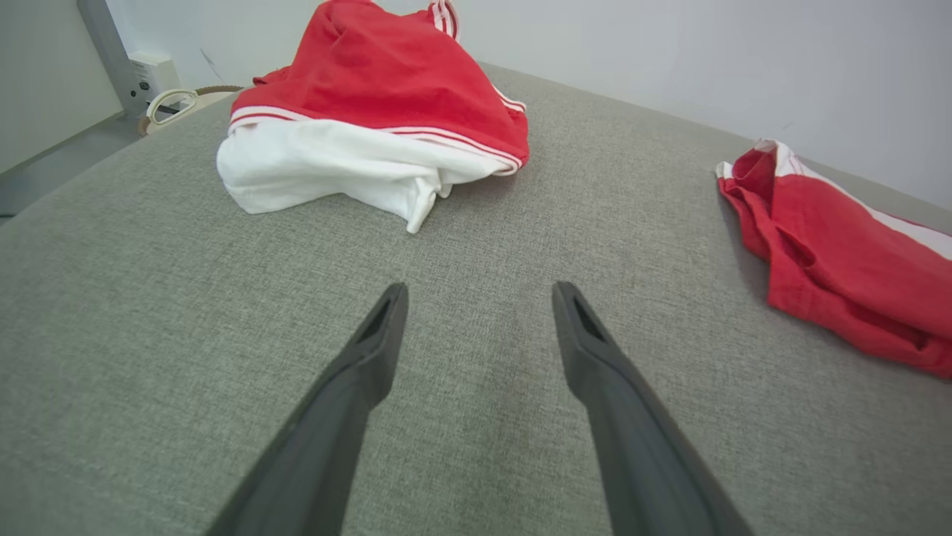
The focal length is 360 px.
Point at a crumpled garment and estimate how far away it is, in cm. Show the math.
Position in the image: (371, 90)
Edges: (230, 116), (526, 116)
Span in the image = 526 - 230 = 296 px
Real span ≈ 16.1 cm
Depth = focal length × real span / span in the image = 360 × 16.1 / 296 = 19.6 cm
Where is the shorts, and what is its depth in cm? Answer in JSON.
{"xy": [841, 269], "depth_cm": 17.3}
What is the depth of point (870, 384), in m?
0.16
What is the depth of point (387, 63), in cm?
19.6
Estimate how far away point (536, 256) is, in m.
0.18
